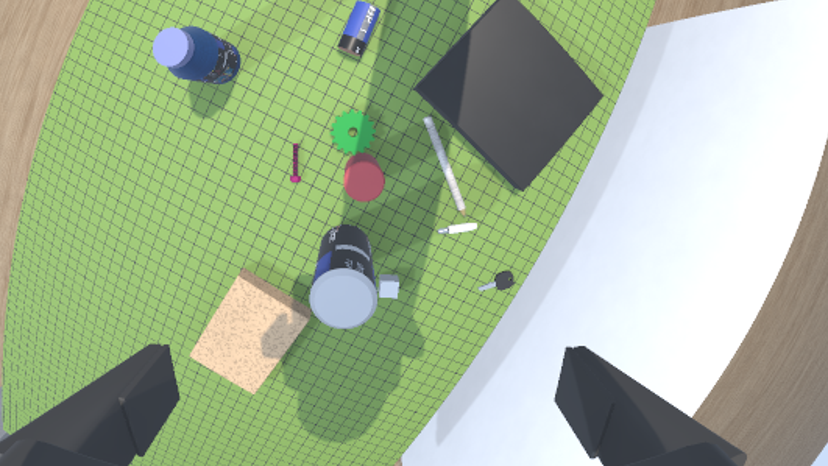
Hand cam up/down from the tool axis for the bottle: Up
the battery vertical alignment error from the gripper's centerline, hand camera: Up by 0.149 metres
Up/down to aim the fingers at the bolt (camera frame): Up
